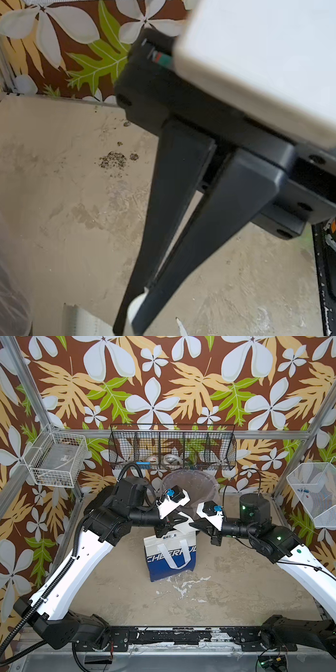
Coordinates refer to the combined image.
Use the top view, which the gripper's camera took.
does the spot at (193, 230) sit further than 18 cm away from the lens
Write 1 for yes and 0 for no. 0
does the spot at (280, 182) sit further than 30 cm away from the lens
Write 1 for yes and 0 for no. 0
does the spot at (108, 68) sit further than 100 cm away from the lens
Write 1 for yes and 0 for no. 0
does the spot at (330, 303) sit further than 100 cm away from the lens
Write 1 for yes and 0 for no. 0
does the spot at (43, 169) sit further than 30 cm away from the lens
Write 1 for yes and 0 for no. 1
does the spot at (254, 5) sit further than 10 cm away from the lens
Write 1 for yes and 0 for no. 0
